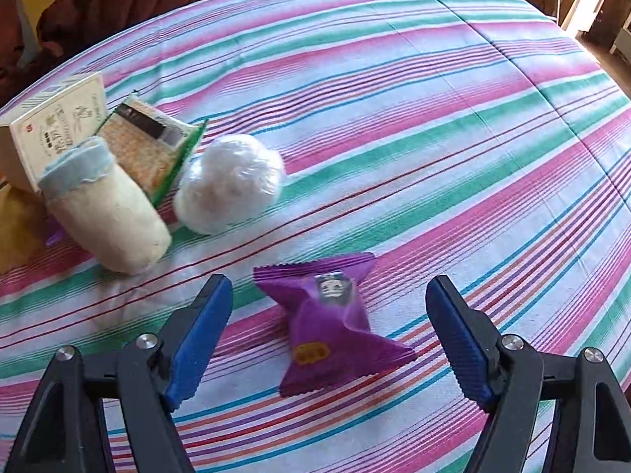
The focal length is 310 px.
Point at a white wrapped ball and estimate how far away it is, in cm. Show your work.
Position in the image: (229, 183)
Endpoints: (201, 154), (255, 218)
Size in pixels = √((255 − 201)² + (218 − 154)²) = 84 px
Real size ≈ 4.3 cm
Depth = focal length × real size / size in pixels = 310 × 4.3 / 84 = 15.9 cm
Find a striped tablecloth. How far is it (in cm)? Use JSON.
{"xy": [431, 125], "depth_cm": 20.6}
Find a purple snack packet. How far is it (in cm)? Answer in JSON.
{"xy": [333, 329], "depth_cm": 10.6}
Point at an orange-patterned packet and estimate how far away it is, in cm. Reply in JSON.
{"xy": [150, 143], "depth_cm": 16.5}
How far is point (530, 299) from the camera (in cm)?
14.3
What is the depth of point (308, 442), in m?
0.109
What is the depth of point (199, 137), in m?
0.175
